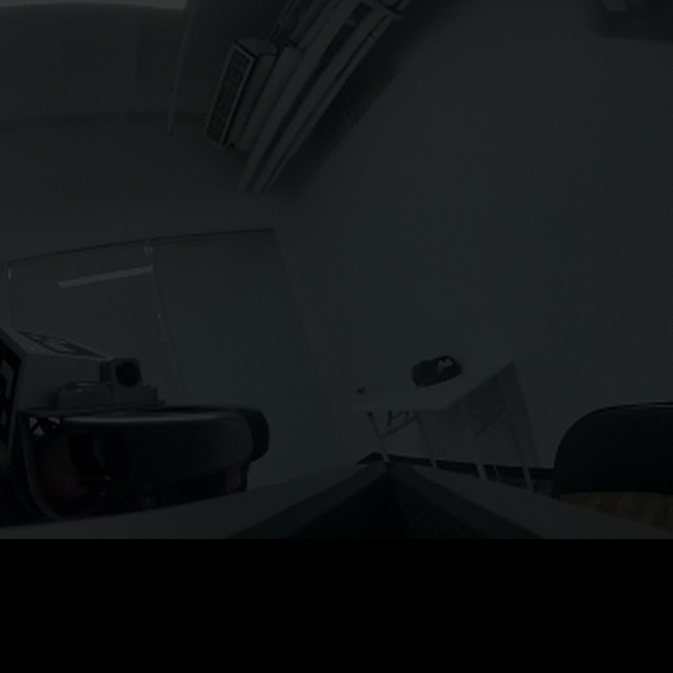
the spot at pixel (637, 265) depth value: 1.0 meters.
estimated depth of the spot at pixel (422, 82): 1.9 meters.
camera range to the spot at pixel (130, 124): 2.8 meters.
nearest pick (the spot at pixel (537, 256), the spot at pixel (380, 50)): The spot at pixel (537, 256).
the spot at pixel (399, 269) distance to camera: 2.3 meters.
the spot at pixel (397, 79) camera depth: 2.1 meters.
